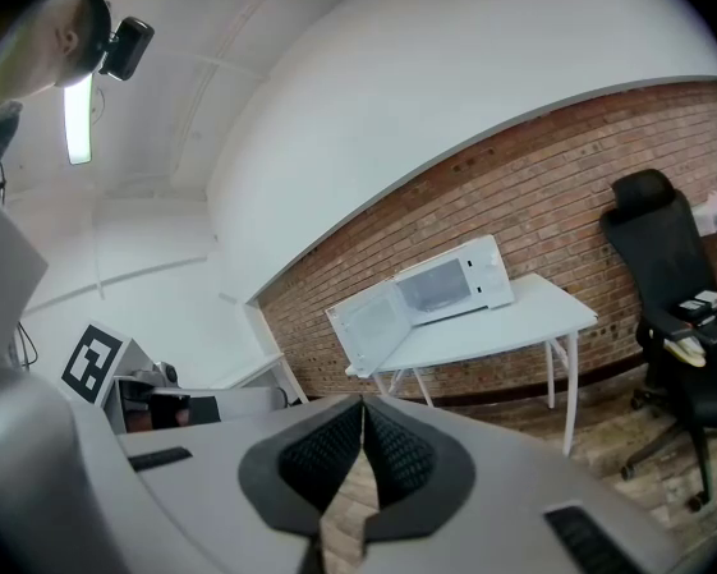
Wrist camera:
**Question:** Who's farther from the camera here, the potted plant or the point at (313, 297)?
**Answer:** not found

